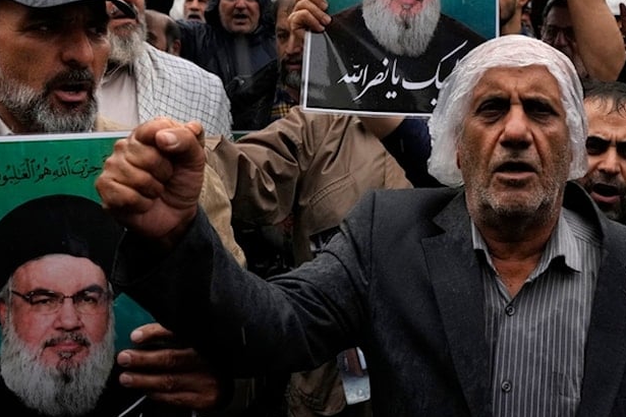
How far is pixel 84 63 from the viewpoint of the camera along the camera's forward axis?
8.62 feet

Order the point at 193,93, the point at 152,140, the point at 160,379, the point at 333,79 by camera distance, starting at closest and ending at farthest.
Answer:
1. the point at 152,140
2. the point at 160,379
3. the point at 333,79
4. the point at 193,93

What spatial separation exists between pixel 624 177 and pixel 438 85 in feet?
1.97

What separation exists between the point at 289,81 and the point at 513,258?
2.09 metres

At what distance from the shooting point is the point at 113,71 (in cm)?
382

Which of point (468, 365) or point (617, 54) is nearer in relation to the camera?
point (468, 365)

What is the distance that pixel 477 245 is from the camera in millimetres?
2389

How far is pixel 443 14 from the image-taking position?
129 inches

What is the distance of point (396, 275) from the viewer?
2344 mm

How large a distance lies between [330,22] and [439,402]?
137cm

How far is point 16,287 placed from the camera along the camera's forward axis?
7.65ft

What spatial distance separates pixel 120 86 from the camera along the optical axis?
12.6 ft

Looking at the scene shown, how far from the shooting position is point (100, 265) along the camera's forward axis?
2345 millimetres

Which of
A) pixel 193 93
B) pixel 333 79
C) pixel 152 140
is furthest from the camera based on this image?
pixel 193 93

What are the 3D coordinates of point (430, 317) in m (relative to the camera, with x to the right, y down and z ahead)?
(0.23, 0.22, 2.29)

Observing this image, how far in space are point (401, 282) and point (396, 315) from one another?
69mm

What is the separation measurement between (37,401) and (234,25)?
445cm

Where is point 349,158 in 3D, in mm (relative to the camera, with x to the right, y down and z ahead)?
(116, -159, 3636)

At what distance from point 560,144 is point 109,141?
0.95 metres

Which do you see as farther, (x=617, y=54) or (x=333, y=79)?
(x=617, y=54)

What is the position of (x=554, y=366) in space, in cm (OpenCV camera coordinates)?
(48, 31, 226)

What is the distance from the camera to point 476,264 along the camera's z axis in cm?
234

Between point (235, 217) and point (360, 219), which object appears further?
point (235, 217)
